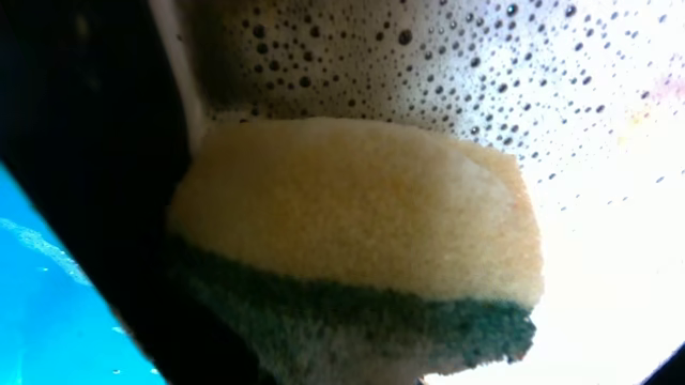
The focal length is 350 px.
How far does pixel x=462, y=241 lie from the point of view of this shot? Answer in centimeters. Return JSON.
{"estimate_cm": 6.7}
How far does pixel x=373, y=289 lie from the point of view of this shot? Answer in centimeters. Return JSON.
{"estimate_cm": 6.3}
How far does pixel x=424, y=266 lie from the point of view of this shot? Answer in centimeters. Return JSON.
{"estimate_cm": 6.5}
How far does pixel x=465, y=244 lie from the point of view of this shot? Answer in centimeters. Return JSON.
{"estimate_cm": 6.7}
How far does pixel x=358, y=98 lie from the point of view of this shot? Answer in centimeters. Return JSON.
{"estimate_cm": 6.9}
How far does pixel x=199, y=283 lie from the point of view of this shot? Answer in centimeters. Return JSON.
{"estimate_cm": 6.7}
